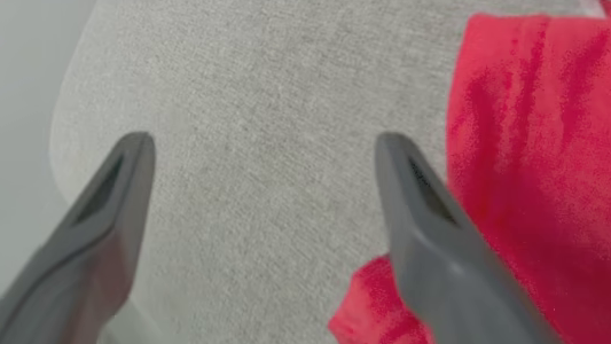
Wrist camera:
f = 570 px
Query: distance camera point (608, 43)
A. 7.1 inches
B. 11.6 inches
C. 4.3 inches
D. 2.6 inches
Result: C. 4.3 inches
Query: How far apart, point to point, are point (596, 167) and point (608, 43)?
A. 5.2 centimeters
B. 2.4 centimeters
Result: B. 2.4 centimeters
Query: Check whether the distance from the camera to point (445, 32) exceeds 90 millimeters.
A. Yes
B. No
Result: A. Yes
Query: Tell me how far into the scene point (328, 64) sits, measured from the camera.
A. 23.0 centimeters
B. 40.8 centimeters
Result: A. 23.0 centimeters
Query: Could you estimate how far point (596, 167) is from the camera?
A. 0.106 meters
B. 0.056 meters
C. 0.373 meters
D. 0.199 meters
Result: A. 0.106 meters
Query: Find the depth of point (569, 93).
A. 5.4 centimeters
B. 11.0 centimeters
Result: B. 11.0 centimeters
